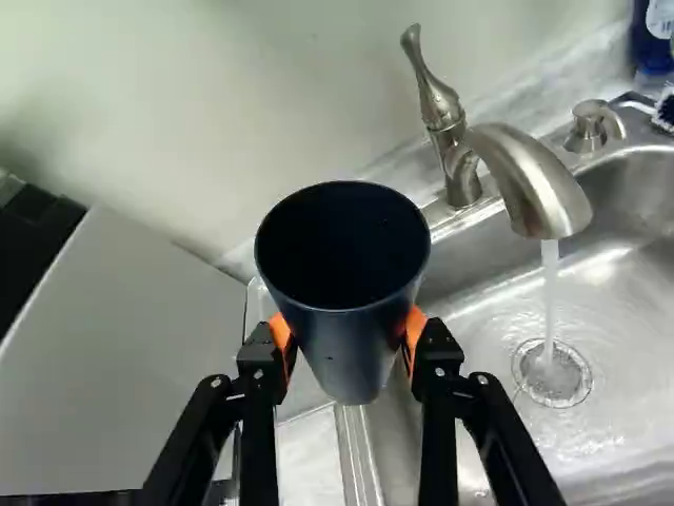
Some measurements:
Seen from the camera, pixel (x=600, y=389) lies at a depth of 39 centimeters.
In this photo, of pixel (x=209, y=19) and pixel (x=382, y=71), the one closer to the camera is pixel (x=209, y=19).
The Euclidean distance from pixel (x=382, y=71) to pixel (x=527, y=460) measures 45 centimeters.
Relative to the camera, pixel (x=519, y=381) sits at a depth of 44 centimeters.
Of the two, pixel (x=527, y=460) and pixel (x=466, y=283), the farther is pixel (x=466, y=283).
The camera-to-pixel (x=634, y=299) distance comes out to 41 centimeters.
